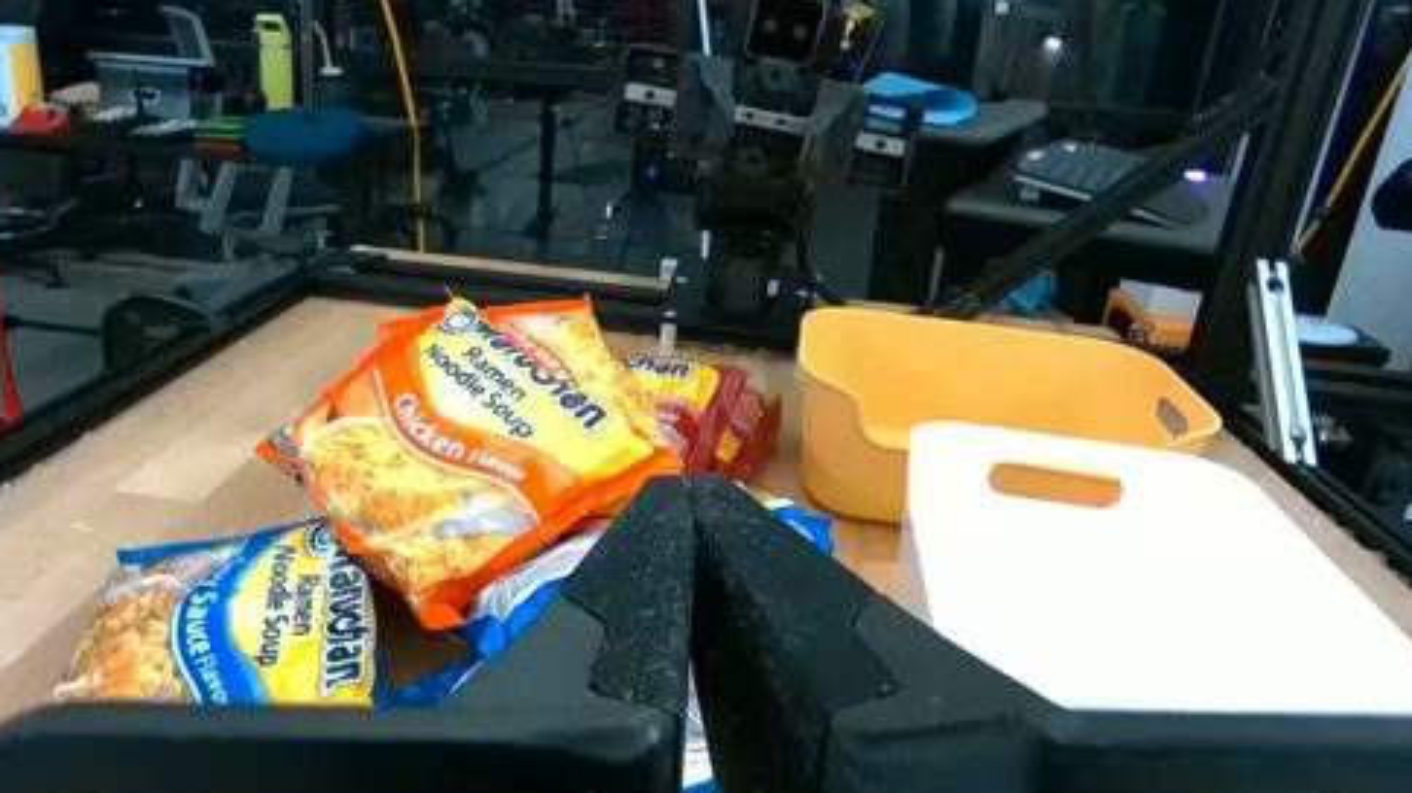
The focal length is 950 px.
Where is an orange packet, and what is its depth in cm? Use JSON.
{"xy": [482, 427], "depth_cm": 36.8}
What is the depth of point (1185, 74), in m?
3.294
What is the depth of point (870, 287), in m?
1.291
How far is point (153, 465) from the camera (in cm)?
51.9
